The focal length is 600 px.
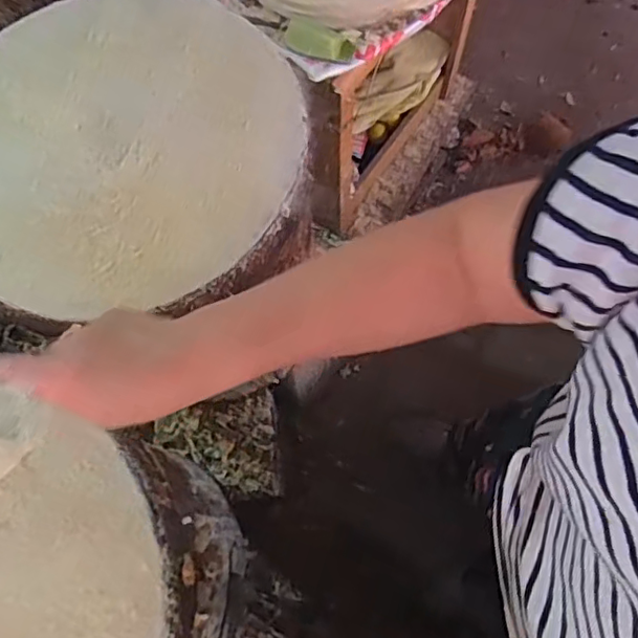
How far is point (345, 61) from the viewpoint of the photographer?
799 mm

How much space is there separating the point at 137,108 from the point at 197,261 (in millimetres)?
172

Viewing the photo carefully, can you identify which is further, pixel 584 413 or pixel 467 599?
pixel 467 599

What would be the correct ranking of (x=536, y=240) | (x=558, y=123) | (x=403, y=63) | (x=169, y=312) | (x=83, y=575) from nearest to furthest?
1. (x=536, y=240)
2. (x=83, y=575)
3. (x=169, y=312)
4. (x=403, y=63)
5. (x=558, y=123)

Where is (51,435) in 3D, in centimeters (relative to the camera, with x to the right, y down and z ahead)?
(-21.6, 9.2, 48.3)

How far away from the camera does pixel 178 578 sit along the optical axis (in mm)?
465

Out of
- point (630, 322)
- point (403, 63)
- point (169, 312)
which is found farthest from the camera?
point (403, 63)

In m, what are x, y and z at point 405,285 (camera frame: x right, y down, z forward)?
(0.054, -0.022, 0.371)

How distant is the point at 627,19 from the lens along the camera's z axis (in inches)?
63.25

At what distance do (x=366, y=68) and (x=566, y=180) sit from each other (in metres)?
0.594

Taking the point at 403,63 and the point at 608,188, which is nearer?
the point at 608,188

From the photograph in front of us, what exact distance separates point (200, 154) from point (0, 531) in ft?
1.169

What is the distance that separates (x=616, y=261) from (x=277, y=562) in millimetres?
1134

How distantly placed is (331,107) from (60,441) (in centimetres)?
58.9

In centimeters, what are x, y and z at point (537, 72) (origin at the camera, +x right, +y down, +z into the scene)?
(58.5, -66.2, 156.4)

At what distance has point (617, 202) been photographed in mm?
258

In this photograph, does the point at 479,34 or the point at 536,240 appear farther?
the point at 479,34

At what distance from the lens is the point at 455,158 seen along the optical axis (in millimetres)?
1486

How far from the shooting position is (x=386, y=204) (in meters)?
1.296

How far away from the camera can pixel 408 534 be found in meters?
1.278

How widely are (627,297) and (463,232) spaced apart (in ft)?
0.380

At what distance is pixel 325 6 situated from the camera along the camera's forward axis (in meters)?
0.817

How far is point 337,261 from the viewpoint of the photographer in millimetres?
382
